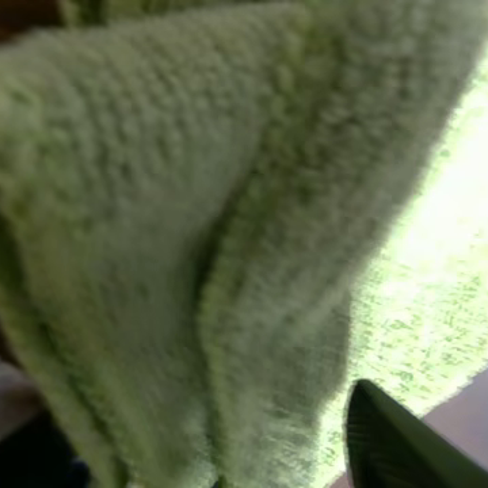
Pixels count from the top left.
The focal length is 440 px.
the fuzzy cloth @ 190,204 vertical displacement from TCP boresight, wrist camera: 4.6 centimeters up
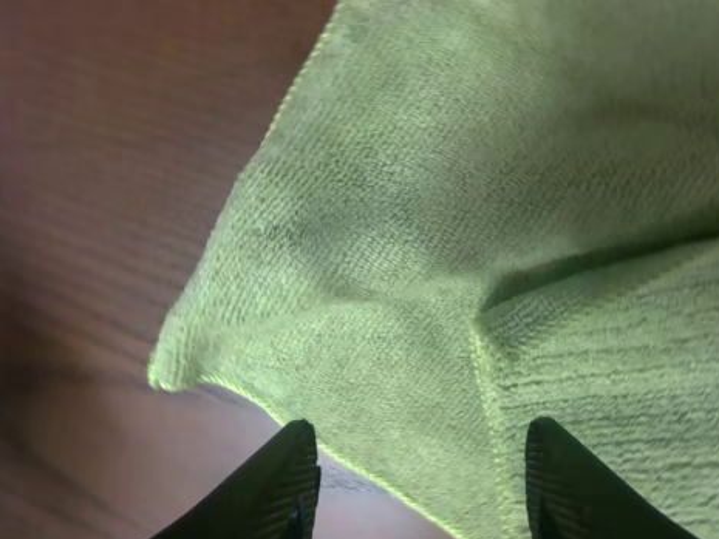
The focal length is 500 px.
the green cloth @ 545,201 vertical displacement from TCP boresight, wrist camera: 3.0 centimeters up
